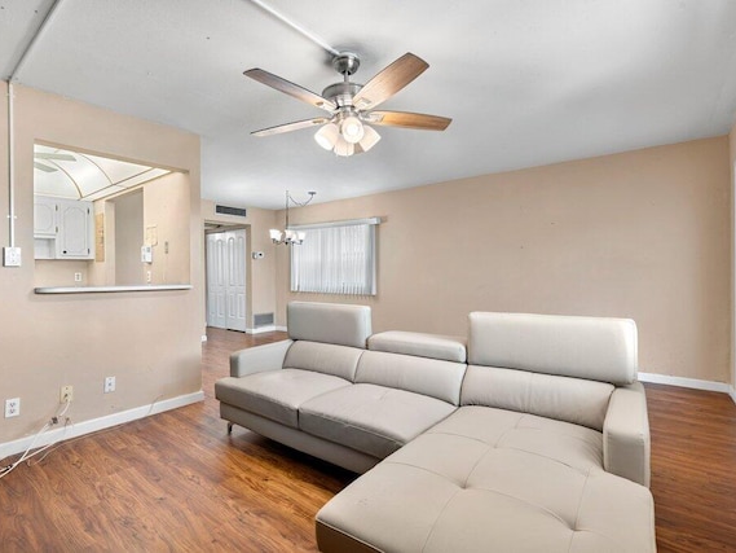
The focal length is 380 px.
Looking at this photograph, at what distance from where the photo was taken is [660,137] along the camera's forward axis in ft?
11.9

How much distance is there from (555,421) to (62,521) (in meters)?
2.49

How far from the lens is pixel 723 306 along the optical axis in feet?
11.8

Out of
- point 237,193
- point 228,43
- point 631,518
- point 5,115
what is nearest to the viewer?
point 631,518

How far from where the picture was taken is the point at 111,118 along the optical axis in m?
2.91

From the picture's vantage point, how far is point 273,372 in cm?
288

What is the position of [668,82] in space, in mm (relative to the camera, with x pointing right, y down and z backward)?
(2012, -1301, -2534)

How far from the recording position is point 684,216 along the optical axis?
12.3ft

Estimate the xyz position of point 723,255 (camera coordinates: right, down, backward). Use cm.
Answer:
(337, -20, -359)

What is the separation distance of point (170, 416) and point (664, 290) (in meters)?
4.83

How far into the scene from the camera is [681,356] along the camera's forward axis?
12.5 ft

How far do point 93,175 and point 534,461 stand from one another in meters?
5.62

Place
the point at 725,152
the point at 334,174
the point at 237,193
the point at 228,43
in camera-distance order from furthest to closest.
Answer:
1. the point at 237,193
2. the point at 334,174
3. the point at 725,152
4. the point at 228,43

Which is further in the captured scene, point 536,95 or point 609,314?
point 609,314

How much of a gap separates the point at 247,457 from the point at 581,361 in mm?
2094

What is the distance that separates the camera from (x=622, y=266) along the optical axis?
403 cm

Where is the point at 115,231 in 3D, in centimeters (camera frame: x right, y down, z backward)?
(-374, -67, -552)

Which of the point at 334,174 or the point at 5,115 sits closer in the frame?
the point at 5,115

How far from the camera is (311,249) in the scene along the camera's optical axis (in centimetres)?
691

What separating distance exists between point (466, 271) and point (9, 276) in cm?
454

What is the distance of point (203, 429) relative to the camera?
9.41 feet

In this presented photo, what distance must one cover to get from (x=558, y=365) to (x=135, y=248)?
584cm

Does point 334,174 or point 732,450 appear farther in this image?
point 334,174
